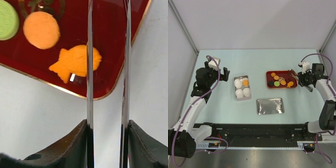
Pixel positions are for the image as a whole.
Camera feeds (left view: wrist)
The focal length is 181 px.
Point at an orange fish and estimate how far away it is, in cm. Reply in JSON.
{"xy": [75, 61], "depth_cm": 20.8}
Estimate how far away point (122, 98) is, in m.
0.236
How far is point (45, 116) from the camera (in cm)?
23.9
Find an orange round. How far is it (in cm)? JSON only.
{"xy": [41, 29], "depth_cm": 21.0}
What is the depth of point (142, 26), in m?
0.222
